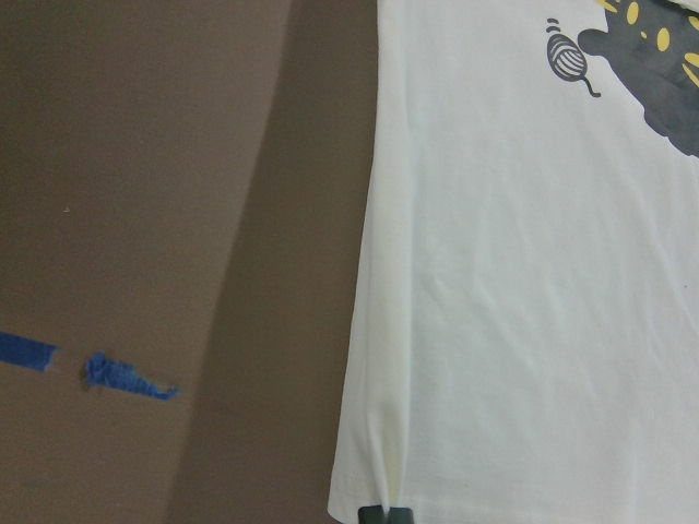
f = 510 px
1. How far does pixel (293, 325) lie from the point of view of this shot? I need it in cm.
22.9cm
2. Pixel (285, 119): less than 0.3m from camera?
Yes
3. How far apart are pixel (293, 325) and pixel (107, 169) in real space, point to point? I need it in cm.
10.1cm
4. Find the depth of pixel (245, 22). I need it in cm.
23.7cm
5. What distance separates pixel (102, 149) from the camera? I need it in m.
0.207m
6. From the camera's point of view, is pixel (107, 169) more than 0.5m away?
No
